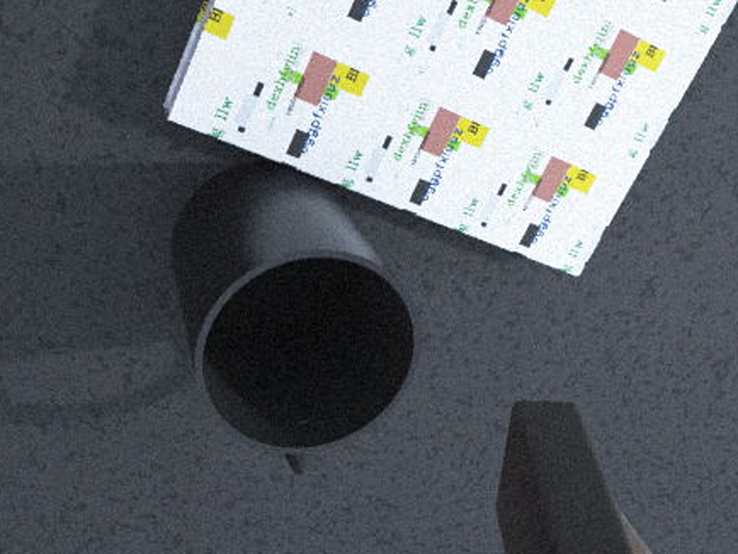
Input: Say the depth of the mug at (295, 320). Reply in plain English.
Output: The mug at (295, 320) has a depth from the camera of 44.2 cm.
Input: Which is the more faraway one, the point at (456, 517) or the book at (448, 43)? Reply in plain English.
Output: Of the point at (456, 517) and the book at (448, 43), the one sitting further away is the point at (456, 517).
Input: Tell me which of the point at (500, 65) and the point at (704, 340) is more distant from the lens. Reply in plain English.
Output: Of the two, the point at (500, 65) and the point at (704, 340), the farther is the point at (704, 340).
